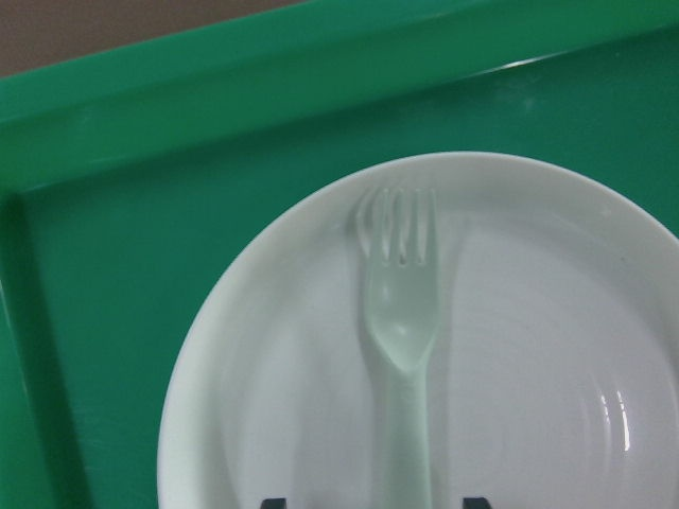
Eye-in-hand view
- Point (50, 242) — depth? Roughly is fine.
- 17 cm
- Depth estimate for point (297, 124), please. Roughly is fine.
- 17 cm
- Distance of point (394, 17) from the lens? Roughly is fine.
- 14 cm
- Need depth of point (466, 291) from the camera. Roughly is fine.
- 16 cm
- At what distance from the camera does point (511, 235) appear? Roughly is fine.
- 16 cm
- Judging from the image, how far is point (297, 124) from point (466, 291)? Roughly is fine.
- 8 cm
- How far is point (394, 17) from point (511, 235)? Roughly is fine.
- 8 cm
